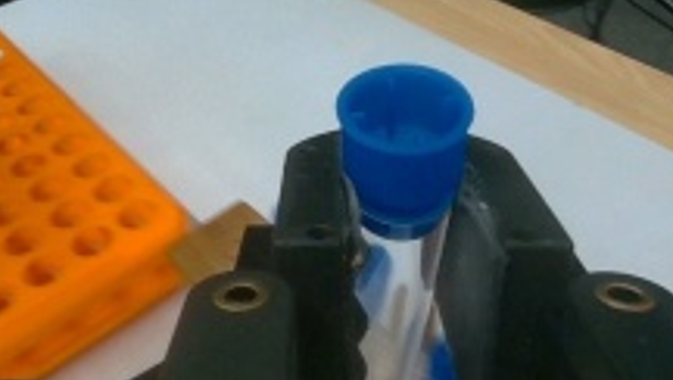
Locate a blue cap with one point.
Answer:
[403, 135]

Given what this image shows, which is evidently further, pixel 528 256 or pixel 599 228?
pixel 599 228

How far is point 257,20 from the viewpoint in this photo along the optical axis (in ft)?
1.666

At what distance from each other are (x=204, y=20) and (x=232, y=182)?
18.3 centimetres

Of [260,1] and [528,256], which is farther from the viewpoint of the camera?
[260,1]

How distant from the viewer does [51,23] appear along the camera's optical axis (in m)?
0.517

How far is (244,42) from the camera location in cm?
48.7

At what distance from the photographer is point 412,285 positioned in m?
0.085

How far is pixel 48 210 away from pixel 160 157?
0.342ft

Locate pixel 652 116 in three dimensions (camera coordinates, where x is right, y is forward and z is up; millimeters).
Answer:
(207, 443, 48)

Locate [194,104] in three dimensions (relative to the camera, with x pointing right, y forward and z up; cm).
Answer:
(-9.2, 43.8, 5.6)

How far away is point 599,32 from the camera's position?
1626mm

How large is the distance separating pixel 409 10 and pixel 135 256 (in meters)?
0.344

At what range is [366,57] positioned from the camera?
0.466 metres

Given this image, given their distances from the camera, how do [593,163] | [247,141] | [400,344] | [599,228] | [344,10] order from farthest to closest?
[344,10] → [247,141] → [593,163] → [599,228] → [400,344]

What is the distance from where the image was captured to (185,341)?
62 mm

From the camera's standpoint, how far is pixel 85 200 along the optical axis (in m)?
0.308

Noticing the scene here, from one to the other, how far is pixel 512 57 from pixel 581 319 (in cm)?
45.6
